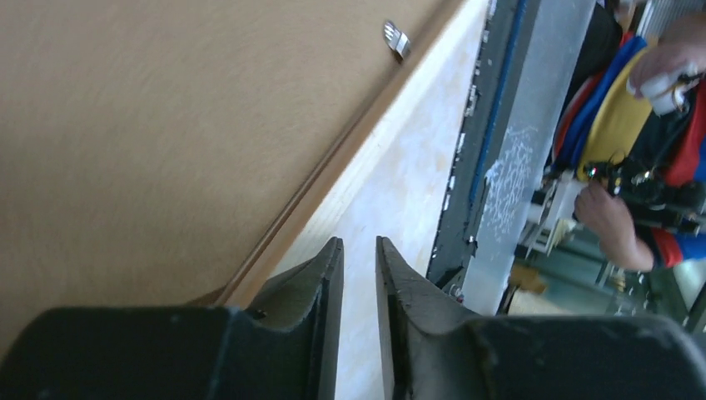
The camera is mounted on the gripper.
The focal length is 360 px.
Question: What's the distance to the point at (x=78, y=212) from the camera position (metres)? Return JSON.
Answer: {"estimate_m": 0.076}

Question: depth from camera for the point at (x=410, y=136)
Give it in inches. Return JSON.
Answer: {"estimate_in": 7.9}

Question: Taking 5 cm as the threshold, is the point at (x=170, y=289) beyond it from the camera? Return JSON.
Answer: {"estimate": true}

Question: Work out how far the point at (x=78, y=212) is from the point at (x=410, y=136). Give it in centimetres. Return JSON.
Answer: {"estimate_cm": 15.7}

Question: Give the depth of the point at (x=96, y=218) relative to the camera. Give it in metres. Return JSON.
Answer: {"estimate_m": 0.079}

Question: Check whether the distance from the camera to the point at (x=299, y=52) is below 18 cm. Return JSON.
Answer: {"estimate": true}

